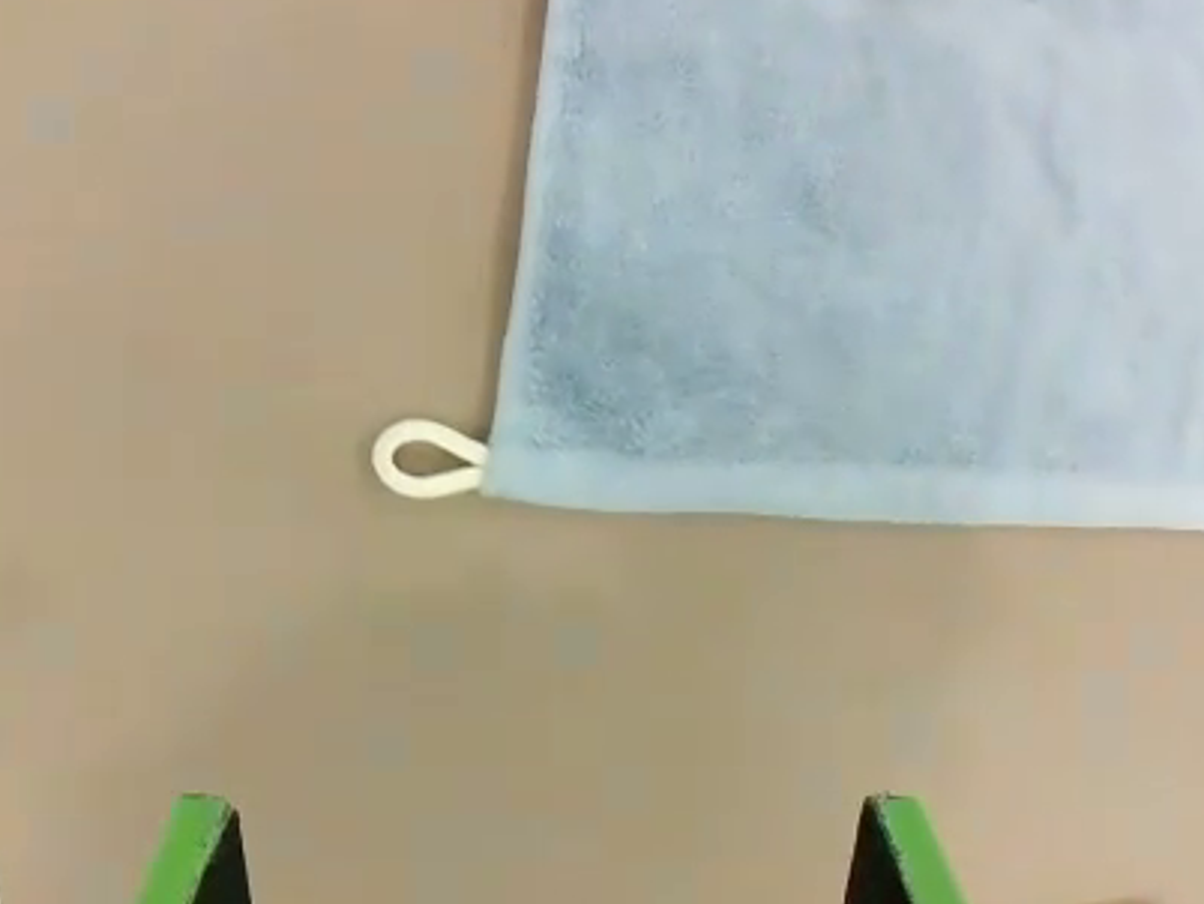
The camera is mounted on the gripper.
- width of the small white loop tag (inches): 0.9
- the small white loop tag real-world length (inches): 1.3
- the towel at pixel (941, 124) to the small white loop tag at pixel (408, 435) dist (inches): 7.4
